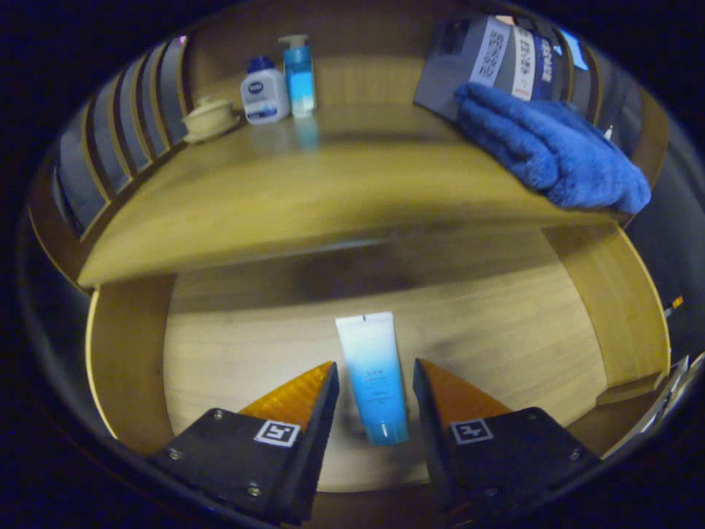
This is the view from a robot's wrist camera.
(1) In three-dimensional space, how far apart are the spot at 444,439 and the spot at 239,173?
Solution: 0.226 m
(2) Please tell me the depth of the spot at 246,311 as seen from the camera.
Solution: 0.220 m
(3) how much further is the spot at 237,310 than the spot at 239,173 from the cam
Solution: 0.053 m
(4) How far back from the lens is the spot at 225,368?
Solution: 0.182 m
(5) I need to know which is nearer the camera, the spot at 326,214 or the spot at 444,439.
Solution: the spot at 444,439
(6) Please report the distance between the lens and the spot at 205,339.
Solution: 0.202 m
